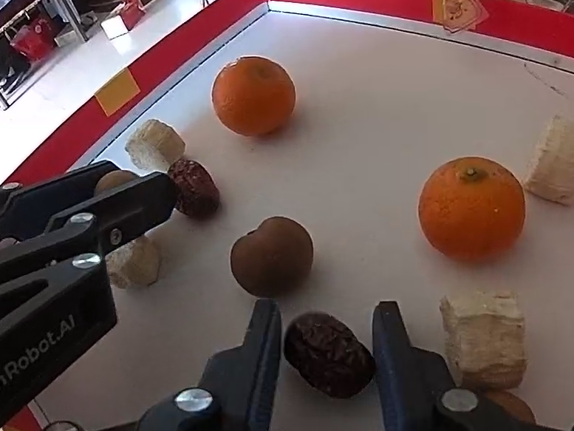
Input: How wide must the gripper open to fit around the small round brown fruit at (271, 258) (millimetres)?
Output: 26 millimetres
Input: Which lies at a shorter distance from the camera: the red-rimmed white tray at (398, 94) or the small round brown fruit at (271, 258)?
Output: the small round brown fruit
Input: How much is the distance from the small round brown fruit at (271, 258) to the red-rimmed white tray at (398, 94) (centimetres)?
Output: 10.4 centimetres
